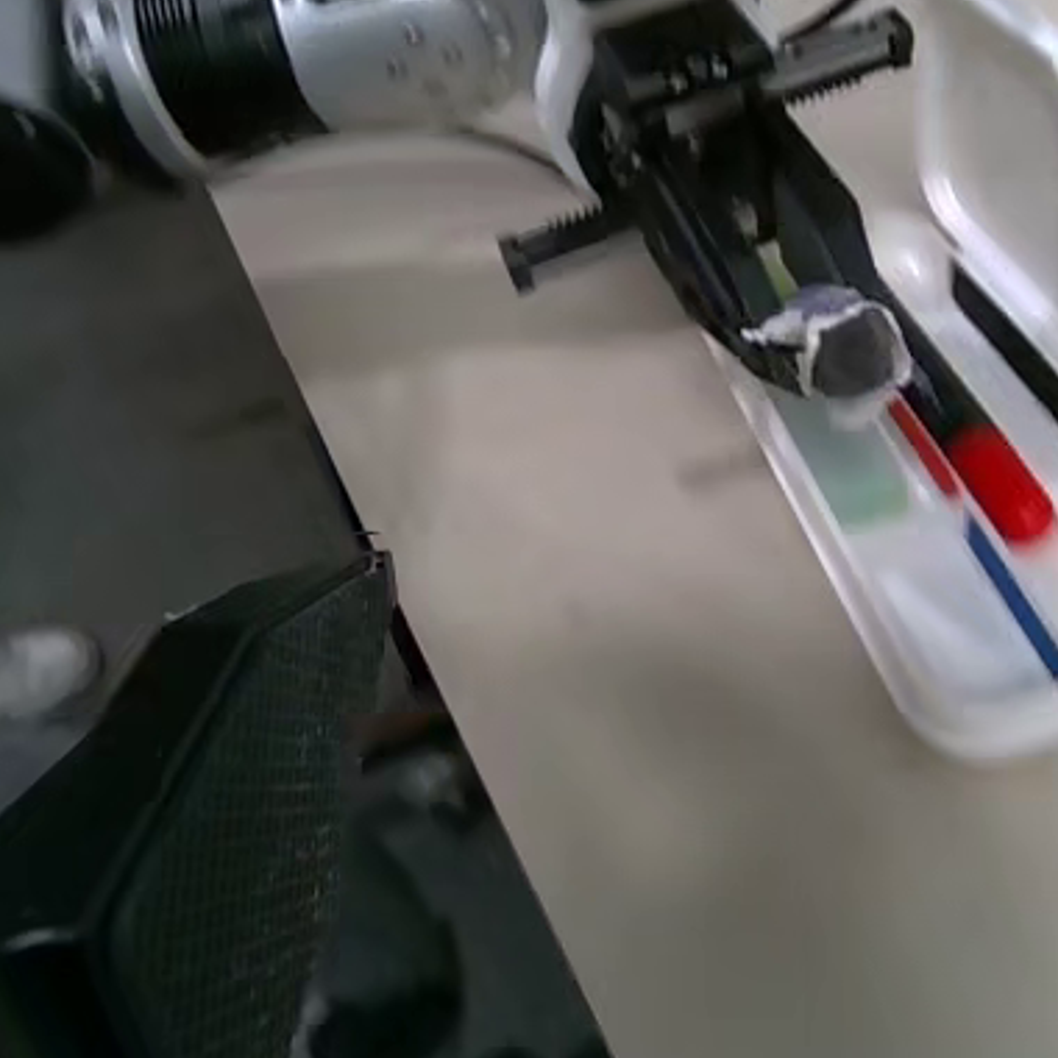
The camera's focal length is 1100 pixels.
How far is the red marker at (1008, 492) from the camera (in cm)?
29.9
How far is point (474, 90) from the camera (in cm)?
32.0
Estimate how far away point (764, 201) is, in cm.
28.3
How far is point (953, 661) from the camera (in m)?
0.253
